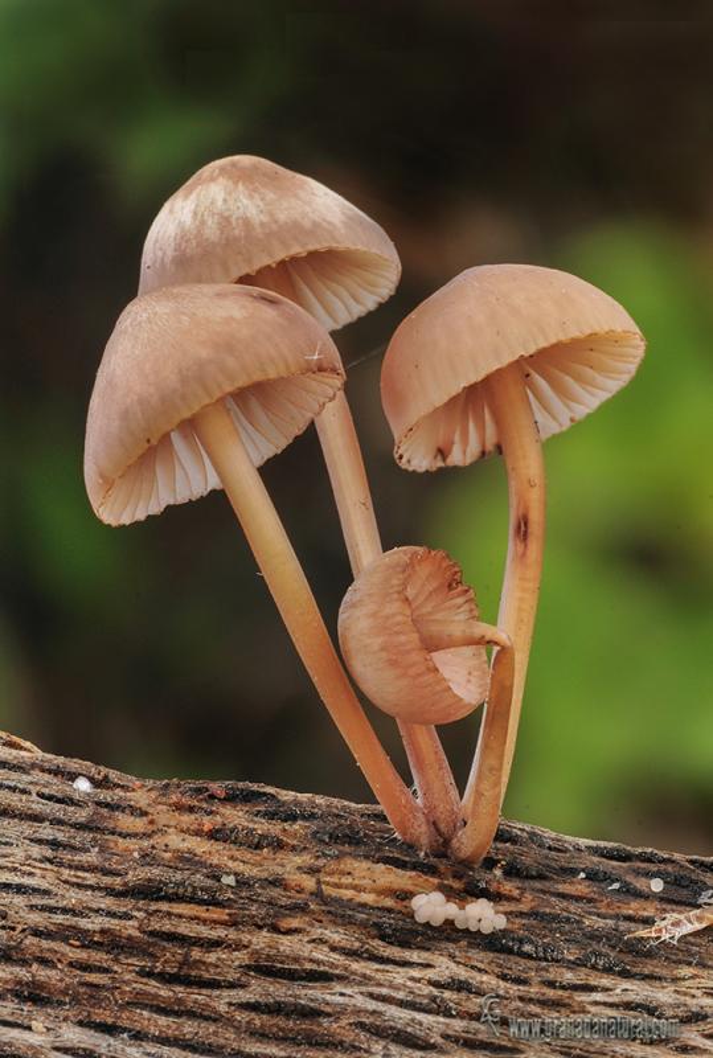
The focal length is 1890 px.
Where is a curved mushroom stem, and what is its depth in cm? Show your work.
Position in the image: (303, 616)
Endpoints: (204, 410), (418, 847)
Apparent size = √((418 - 204)² + (847 - 410)²) = 487 px
Actual size ≈ 4.9 cm
Distance = focal length × actual size / apparent size = 1890 × 4.9 / 487 = 19.0 cm
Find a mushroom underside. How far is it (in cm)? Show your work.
Position in the image: (548, 397)
Endpoints: (397, 458), (640, 347)
Apparent size = √((640 - 397)² + (458 - 347)²) = 267 px
Actual size ≈ 3.0 cm
Distance = focal length × actual size / apparent size = 1890 × 3.0 / 267 = 21.2 cm
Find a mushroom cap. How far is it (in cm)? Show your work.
Position in the image: (490, 341)
Endpoints: (384, 407), (625, 310)
Apparent size = √((625 - 384)² + (407 - 310)²) = 260 px
Actual size ≈ 2.6 cm
Distance = focal length × actual size / apparent size = 1890 × 2.6 / 260 = 18.9 cm
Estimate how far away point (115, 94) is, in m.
0.277
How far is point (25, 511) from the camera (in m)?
0.275
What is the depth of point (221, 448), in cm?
18.7
